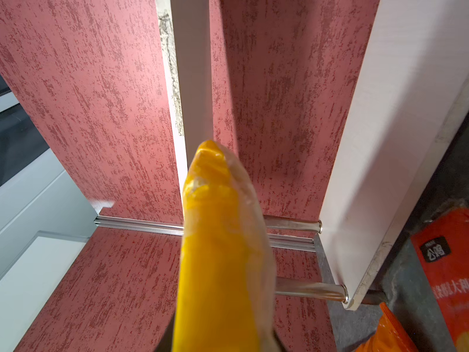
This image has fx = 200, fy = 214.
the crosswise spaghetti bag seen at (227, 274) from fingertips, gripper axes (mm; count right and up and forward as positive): [4, 32, -20]
